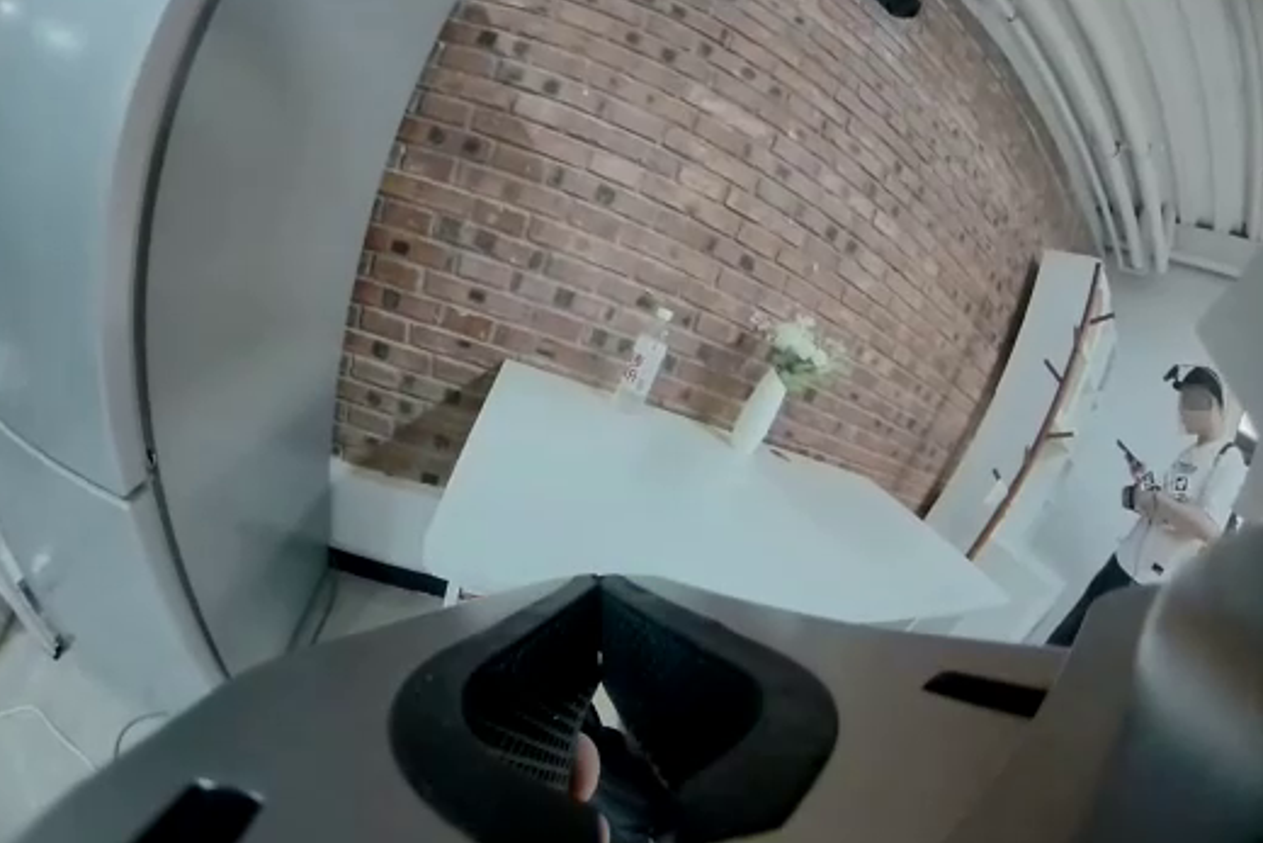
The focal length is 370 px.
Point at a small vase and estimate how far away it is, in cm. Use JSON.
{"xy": [763, 406], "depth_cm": 76.0}
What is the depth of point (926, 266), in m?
0.871
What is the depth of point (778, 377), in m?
0.740
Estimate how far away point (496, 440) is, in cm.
45.5
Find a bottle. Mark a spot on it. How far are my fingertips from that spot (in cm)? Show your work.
Where the fingertips would meet: at (619, 566), depth ≈ 11.0 cm
Bottle: at (649, 351), depth ≈ 70.6 cm
Ahead = object depth - fingertip depth = 70.6 - 11.0 = 59.6 cm
Right of the fingertips ≈ 10.1 cm
Down from the fingertips ≈ -14.5 cm
Distance = √(ahead² + right² + down²) = √(59.6² + 10.1² + (-14.5)²) = 62.2 cm
